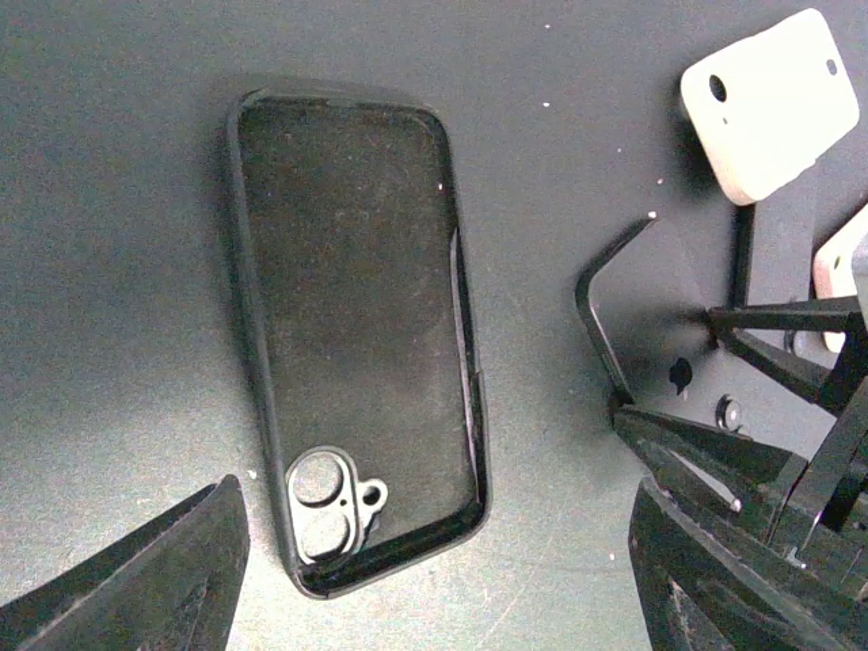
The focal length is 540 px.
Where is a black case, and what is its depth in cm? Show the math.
Position in the image: (354, 281)
Endpoints: (327, 85), (392, 570)
Size in pixels = √((392 − 327)² + (570 − 85)²) = 489 px
Real size ≈ 15.8 cm
Depth = focal length × real size / size in pixels = 540 × 15.8 / 489 = 17.4 cm
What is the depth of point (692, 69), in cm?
25.8
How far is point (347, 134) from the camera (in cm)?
17.1
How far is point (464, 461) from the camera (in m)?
0.198
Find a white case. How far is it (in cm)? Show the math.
Position in the image: (788, 107)
Endpoints: (743, 41), (804, 168)
Size in pixels = √((804 − 743)² + (168 − 41)²) = 141 px
Real size ≈ 7.6 cm
Depth = focal length × real size / size in pixels = 540 × 7.6 / 141 = 29.1 cm
